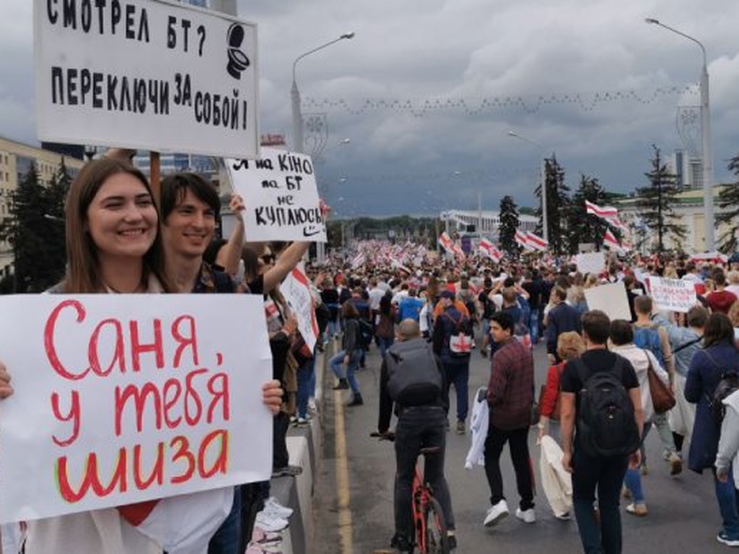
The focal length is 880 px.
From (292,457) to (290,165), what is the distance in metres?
2.64

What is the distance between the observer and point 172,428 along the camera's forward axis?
268cm

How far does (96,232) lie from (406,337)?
4.91 metres

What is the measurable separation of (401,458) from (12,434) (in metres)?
4.87

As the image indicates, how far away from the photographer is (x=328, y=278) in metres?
18.9

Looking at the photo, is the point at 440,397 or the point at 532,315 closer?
the point at 440,397

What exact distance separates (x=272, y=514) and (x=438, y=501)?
1.90 m

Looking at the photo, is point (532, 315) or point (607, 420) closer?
point (607, 420)

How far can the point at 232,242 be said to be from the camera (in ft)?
13.5

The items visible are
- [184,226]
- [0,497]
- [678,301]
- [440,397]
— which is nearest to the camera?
[0,497]

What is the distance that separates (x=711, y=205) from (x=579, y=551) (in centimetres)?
2153

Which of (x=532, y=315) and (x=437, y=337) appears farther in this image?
(x=532, y=315)

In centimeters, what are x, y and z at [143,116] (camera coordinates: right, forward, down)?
(-90, 349, -64)

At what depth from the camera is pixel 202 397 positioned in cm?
275

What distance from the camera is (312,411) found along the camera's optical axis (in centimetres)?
1105

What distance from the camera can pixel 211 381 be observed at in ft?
9.10

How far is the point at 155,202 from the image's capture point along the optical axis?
2.90 m

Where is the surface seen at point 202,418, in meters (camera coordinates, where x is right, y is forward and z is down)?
(-0.52, 2.75, 0.45)

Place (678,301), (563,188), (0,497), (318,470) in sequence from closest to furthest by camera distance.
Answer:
(0,497) → (318,470) → (678,301) → (563,188)

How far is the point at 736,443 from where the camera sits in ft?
20.2

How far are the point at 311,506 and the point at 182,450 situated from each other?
5.99 metres

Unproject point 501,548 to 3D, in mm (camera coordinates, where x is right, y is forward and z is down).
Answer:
(1088, 7244, 2237)

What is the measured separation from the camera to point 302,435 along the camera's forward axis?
8.92m
